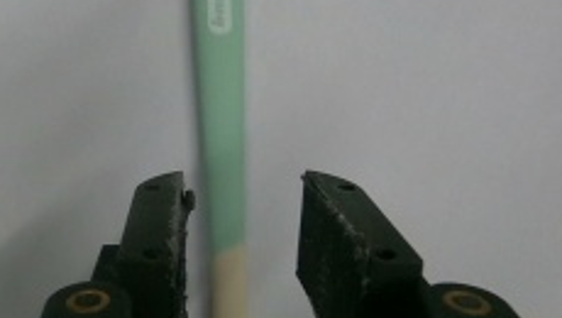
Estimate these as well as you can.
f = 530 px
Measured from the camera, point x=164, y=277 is 2.8 in away.
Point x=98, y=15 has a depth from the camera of 6.2 in.
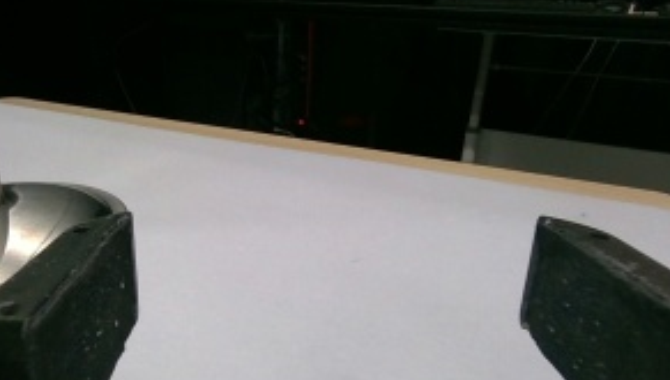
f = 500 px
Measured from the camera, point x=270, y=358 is 7.8 in away.
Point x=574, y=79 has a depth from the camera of 70.0 in.
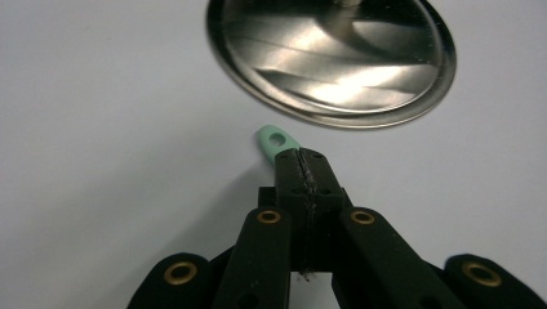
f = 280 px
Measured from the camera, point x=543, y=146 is 5.7 in away.
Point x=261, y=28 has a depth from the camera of 6.1 in.
